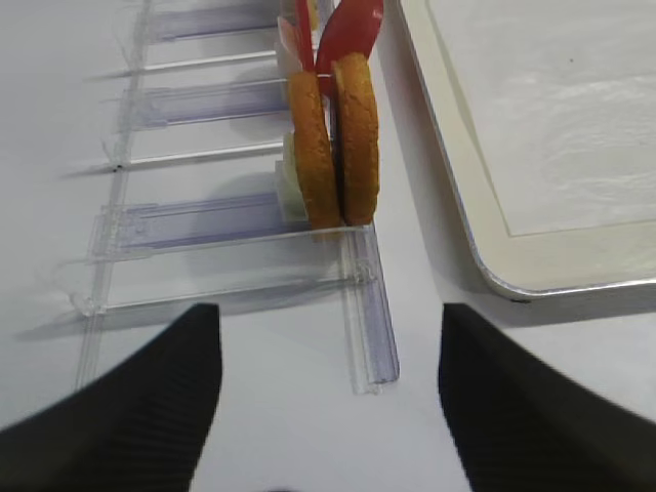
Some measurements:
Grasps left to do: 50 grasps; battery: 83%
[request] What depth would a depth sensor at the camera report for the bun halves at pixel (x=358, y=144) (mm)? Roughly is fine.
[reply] 248 mm
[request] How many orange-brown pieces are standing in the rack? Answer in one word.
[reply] Two
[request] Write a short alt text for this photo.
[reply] Orange-brown and red items standing in a clear rack
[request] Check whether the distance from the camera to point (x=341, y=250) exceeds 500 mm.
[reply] no
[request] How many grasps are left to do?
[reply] 50 grasps
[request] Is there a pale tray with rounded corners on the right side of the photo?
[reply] Yes, there is a pale tray on the right.
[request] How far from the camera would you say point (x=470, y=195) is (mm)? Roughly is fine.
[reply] 340 mm
